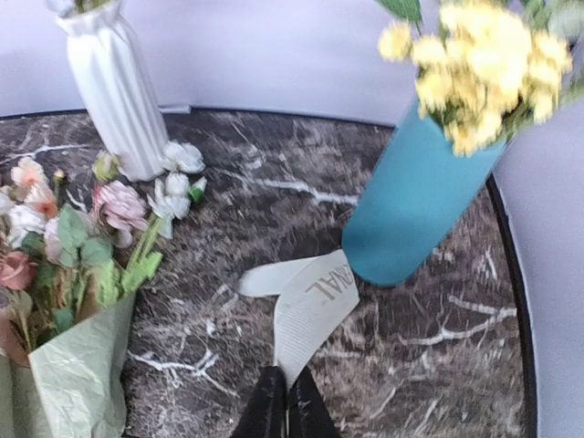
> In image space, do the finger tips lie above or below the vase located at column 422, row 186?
below
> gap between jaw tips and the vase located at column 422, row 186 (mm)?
164 millimetres
